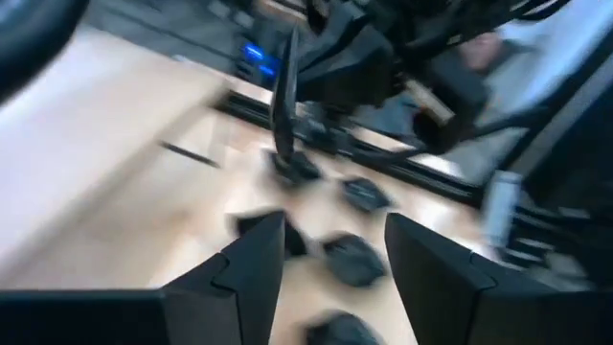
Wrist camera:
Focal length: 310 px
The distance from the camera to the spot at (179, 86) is 37.3 centimetres.
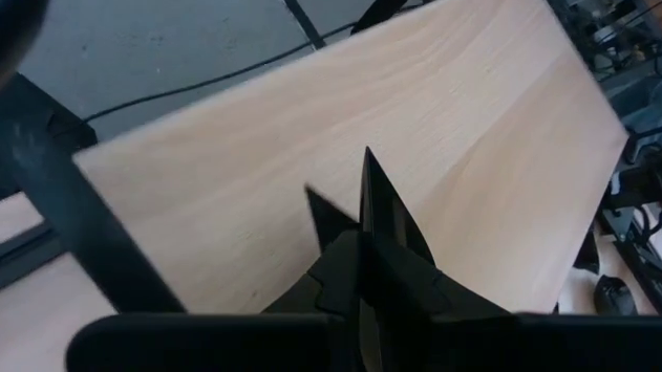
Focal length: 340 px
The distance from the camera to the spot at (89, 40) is 103.4 centimetres.
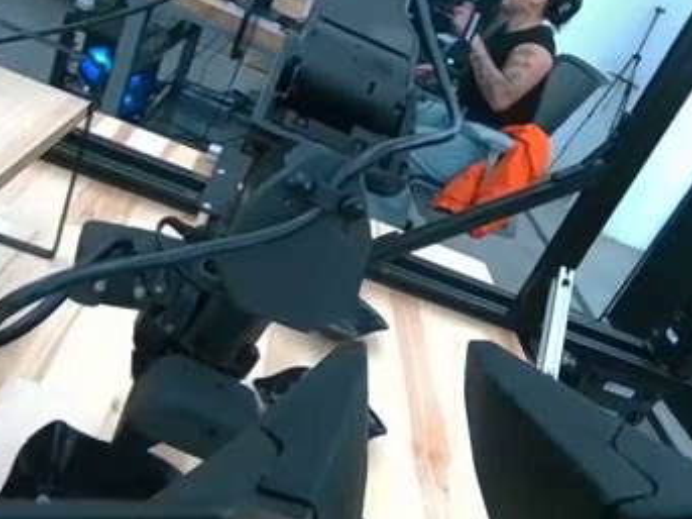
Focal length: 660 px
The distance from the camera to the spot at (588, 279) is 321.7 centimetres.
